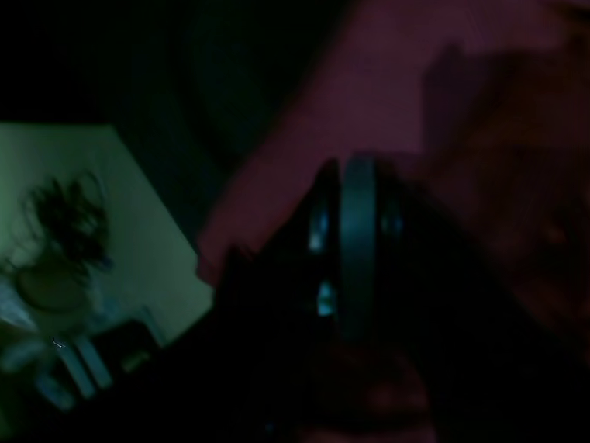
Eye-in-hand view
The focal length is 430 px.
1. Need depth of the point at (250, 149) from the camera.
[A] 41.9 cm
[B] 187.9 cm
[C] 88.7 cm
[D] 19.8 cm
D
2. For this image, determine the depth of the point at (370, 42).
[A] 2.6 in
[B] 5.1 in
B
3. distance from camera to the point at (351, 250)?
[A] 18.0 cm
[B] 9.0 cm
B
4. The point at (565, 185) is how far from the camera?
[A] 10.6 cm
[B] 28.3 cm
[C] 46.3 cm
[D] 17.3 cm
A
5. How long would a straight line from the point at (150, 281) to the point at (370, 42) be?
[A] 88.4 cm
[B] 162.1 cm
B
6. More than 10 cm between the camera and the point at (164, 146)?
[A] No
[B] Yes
B
